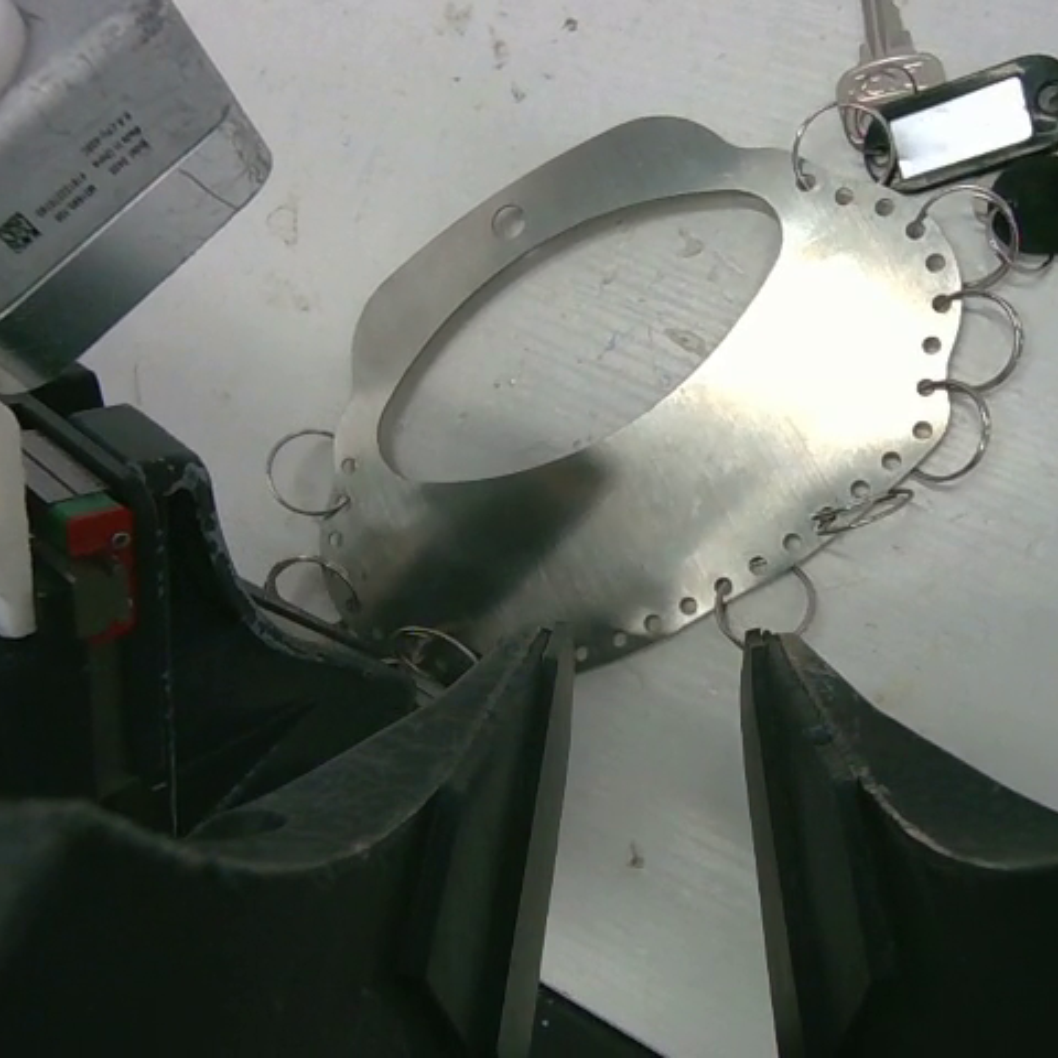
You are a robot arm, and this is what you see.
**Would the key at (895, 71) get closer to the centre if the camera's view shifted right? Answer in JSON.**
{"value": "yes"}

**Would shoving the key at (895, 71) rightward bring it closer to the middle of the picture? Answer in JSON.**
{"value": "no"}

